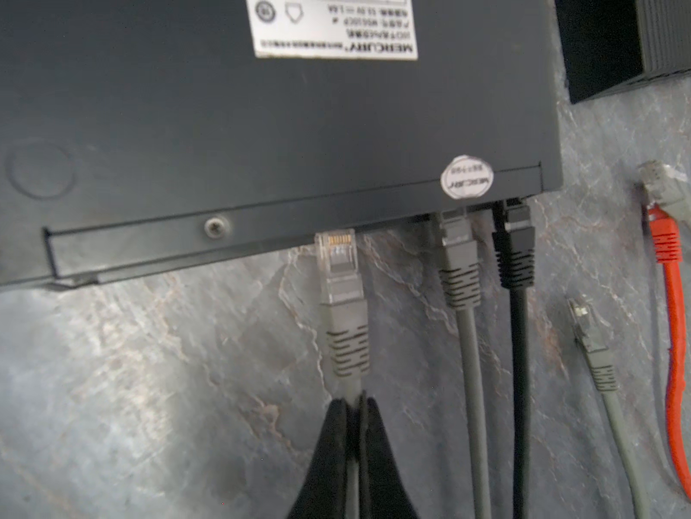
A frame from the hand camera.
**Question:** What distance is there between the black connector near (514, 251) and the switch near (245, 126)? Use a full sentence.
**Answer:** distance from the black connector near (514, 251) to the switch near (245, 126) is roughly 3.9 inches

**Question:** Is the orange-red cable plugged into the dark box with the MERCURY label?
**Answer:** No, its plug is lying loose on the marbled surface off to the right.

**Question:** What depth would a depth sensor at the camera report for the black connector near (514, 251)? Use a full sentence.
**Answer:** The black connector near (514, 251) is at a depth of 4.3 inches.

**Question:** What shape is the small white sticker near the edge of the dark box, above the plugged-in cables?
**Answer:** That small white sticker is round, or slightly oval.

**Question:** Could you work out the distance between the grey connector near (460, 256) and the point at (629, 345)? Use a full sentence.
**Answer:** A string stretched from the grey connector near (460, 256) to the point at (629, 345) would measure 5.4 inches.

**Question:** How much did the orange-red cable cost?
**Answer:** I can't tell what the orange-red cable cost from this photo.

